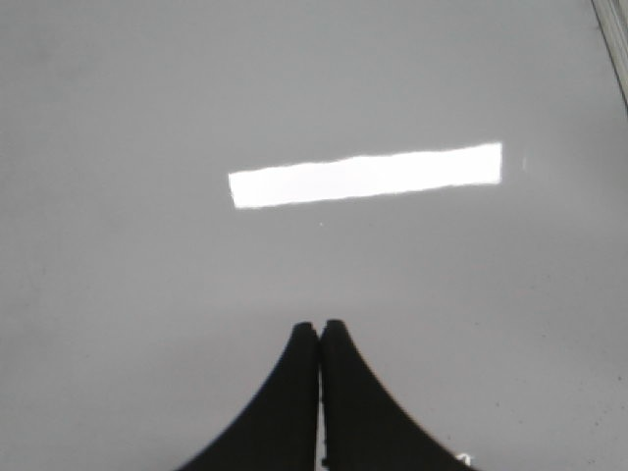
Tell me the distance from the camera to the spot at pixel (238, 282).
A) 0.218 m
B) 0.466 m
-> A
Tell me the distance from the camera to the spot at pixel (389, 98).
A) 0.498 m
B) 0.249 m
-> B
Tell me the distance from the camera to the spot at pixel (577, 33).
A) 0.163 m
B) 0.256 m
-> B
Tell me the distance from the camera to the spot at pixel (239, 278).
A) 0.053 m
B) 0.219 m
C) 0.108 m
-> B
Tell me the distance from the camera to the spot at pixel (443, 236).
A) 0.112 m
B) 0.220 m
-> B
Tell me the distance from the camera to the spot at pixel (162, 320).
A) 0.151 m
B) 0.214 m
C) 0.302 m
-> B
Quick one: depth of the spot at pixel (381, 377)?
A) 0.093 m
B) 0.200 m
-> B
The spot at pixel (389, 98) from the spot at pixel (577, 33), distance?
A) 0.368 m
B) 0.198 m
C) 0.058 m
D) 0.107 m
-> D
